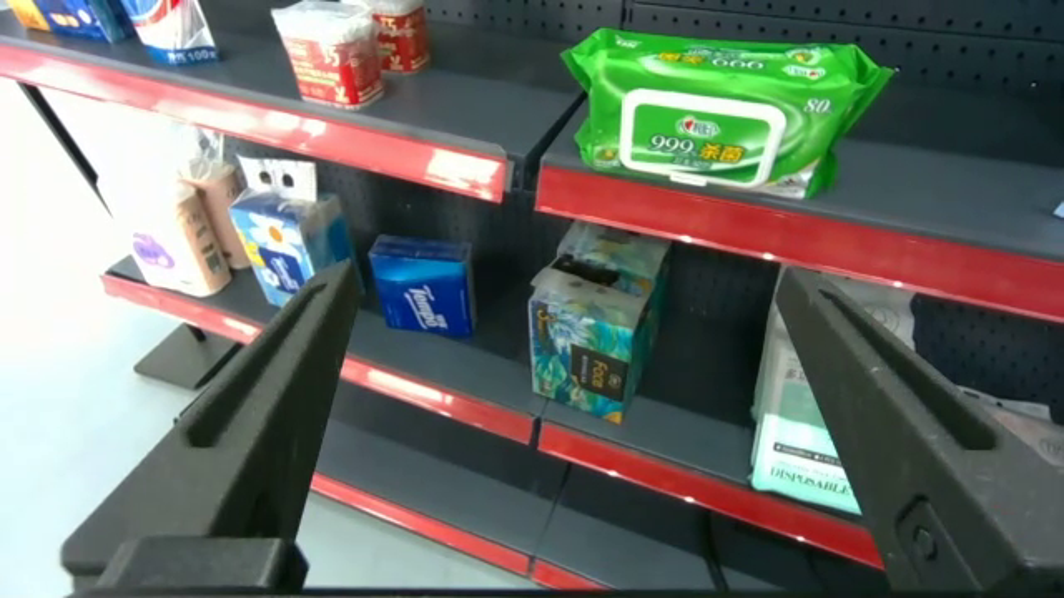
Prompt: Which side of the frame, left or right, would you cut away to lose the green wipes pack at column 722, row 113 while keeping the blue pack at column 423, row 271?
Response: right

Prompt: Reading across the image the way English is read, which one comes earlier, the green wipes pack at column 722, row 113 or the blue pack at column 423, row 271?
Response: the blue pack

